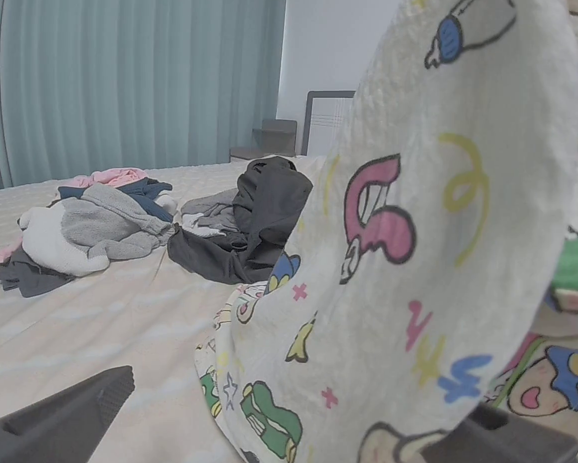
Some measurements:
- Given pixel 122,251 and pixel 143,457, return the one farther from the camera.
- pixel 122,251
- How far does the camera sit from pixel 71,238?
- approximately 12.3 inches
- Now determine: pixel 246,158 or pixel 102,44, which is farther from the camera?
- pixel 246,158
- which one is more distant pixel 224,61 or pixel 33,125
- pixel 224,61
- Determine the distance from pixel 122,251 to pixel 33,125.
- approximately 44.8 inches
